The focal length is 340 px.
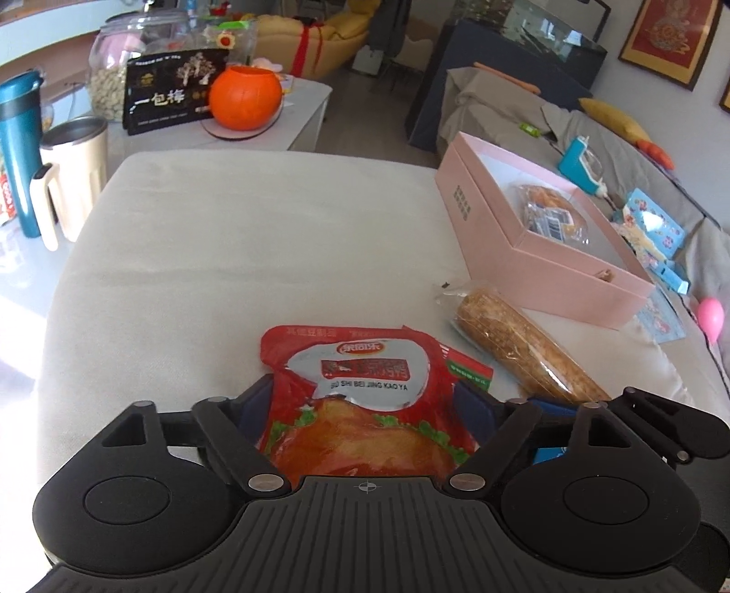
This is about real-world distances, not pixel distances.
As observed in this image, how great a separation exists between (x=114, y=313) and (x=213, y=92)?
23.14 inches

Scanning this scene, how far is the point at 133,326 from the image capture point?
0.508 feet

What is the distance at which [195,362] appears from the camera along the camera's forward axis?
155mm

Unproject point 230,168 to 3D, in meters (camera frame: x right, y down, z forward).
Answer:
(-0.125, -0.122, 0.280)

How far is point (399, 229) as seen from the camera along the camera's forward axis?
286 mm

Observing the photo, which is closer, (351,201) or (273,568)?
(273,568)

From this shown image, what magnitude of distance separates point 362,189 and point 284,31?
1646 mm

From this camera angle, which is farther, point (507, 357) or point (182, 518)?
point (507, 357)

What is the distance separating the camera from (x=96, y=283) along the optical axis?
162 mm

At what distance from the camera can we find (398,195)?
12.87 inches

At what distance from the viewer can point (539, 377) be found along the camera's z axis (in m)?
0.189

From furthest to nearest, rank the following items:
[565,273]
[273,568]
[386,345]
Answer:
[565,273] > [386,345] > [273,568]

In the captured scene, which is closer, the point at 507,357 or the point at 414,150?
the point at 507,357

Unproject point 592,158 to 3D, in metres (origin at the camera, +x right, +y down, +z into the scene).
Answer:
(0.812, -0.514, 0.947)

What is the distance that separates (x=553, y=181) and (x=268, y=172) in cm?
34.9

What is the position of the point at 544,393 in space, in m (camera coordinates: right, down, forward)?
(0.113, 0.059, 0.190)

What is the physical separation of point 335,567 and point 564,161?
1.307 m

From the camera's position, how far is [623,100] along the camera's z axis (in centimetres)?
129.2

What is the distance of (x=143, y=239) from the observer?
0.196 meters

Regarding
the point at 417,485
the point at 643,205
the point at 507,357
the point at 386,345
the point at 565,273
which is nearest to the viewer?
the point at 417,485

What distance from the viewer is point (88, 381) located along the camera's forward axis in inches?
4.95

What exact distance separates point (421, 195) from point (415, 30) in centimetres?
294.5

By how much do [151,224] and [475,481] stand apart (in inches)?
9.75
